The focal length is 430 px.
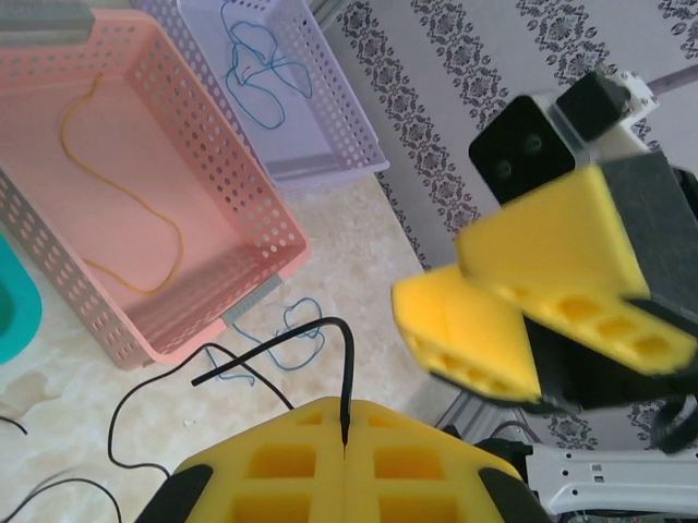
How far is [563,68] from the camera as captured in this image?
2.033 ft

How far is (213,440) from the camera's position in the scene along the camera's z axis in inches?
15.45

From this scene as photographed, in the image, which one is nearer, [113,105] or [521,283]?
[521,283]

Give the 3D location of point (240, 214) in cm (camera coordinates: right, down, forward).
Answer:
(-11.4, -5.7, 48.2)

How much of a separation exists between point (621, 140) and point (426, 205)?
641 mm

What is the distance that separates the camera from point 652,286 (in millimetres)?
93

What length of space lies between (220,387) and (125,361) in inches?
4.01

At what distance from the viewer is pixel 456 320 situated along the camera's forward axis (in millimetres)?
144

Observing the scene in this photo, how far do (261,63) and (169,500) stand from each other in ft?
2.26

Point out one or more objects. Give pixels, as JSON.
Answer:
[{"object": "thin black flexible cable", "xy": [347, 371]}]

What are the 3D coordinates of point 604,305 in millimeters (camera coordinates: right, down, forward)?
(62, 10, 100)

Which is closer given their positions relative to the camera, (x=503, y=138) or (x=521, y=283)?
(x=521, y=283)

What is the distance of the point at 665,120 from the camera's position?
56.4 centimetres

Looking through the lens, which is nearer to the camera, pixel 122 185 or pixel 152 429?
pixel 152 429

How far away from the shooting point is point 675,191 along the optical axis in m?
0.11

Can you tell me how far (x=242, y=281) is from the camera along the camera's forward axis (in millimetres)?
476

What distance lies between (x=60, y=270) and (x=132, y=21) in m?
0.26

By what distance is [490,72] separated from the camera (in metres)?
0.68
